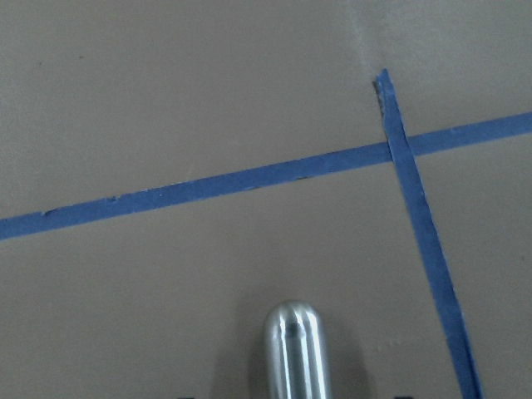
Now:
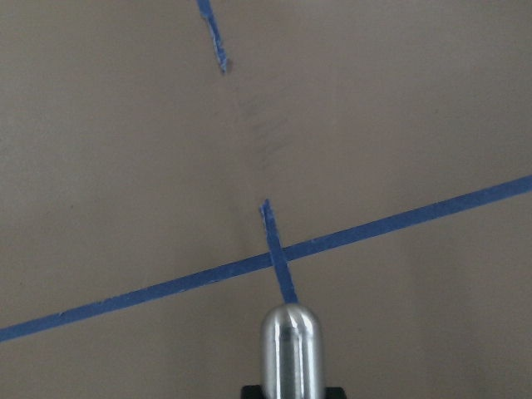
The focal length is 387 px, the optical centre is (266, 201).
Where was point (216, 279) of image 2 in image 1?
[304, 175]
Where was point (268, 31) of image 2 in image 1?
out of view
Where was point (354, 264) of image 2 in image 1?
[514, 167]
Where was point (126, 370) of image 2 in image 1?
[150, 304]
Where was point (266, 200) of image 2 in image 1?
[384, 70]
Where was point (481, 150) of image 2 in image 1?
out of view
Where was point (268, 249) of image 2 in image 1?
[385, 138]
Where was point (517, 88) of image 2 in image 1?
out of view
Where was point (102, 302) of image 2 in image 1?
[118, 198]
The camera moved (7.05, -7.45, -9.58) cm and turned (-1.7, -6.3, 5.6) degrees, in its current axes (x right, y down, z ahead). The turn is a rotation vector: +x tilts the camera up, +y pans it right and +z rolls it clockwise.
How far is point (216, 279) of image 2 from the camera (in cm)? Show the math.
In image 1: (304, 175)
Lens distortion: small
Corrected for the turn = (304, 175) rotated by (1.7, 6.3, -5.6) degrees = (344, 157)
Parallax in x = 344 − 216 = 128 px
Pixels from centre = 344 − 266 = 78 px
Depth = (focal length × move right − pixels from centre × move ahead) ÷ parallax = (387 × 7.05 − 78 × (-9.58)) ÷ 128 = (2728.35 − (-747.24)) ÷ 128 = 3475.59 ÷ 128 = 27.2 cm
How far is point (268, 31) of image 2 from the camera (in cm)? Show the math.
In image 1: out of view, so can't triangulate
Depth ≈ 29.8 cm
